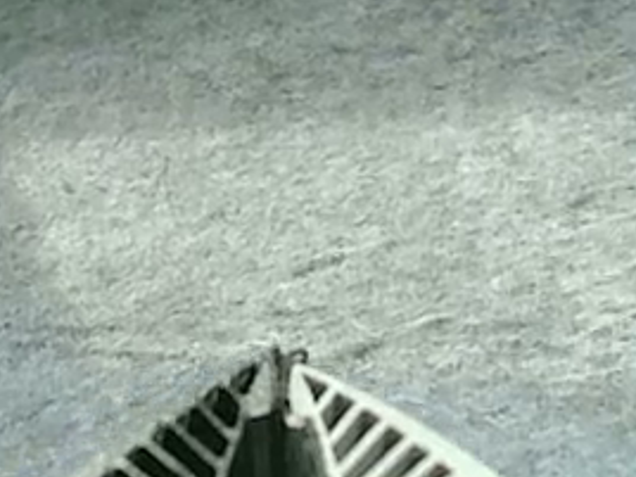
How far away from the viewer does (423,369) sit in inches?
8.79

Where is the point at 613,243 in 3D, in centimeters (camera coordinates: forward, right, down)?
(23.0, 6.4, 0.1)

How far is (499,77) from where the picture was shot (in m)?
0.270

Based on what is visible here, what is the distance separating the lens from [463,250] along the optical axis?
23.9cm

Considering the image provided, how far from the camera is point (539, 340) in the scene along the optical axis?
0.221m

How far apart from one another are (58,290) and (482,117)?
113 millimetres

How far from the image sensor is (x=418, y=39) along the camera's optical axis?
0.286 meters

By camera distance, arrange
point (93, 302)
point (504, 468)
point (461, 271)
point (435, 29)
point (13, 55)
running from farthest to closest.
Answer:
point (13, 55), point (435, 29), point (93, 302), point (461, 271), point (504, 468)

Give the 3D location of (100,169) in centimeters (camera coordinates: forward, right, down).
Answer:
(28.7, -5.8, -1.8)

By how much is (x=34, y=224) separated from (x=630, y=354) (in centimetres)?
15.4

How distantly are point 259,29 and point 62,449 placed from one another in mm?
134

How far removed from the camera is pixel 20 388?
0.248 m

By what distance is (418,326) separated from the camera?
23.0cm

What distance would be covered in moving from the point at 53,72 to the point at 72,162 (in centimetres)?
4.1

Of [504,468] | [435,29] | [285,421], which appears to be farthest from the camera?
[435,29]

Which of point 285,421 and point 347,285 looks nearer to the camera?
point 285,421

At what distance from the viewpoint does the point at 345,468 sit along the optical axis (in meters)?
0.111

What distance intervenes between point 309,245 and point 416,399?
50mm

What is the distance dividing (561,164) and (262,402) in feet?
0.471

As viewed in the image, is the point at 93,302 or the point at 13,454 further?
the point at 93,302

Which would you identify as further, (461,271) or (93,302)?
(93,302)

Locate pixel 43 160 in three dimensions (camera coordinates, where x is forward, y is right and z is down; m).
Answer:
(0.295, -0.075, -0.022)

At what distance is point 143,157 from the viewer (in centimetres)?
28.5
